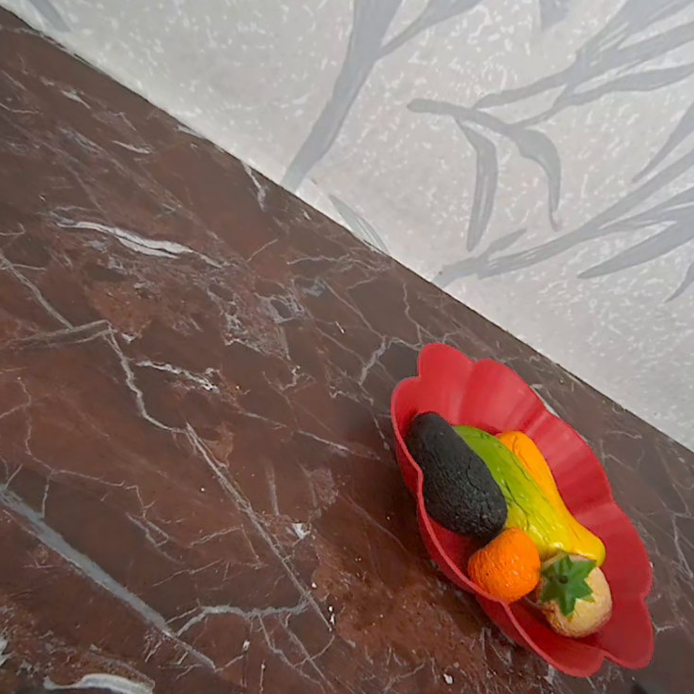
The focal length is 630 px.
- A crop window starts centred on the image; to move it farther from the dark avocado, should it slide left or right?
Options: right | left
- left
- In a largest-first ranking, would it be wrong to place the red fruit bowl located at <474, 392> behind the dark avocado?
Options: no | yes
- yes
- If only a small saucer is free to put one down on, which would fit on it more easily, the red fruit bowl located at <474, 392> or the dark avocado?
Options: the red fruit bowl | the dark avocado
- the dark avocado
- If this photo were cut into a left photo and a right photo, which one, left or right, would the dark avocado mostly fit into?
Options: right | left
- right
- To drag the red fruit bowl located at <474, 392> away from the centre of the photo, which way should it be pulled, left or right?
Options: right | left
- right
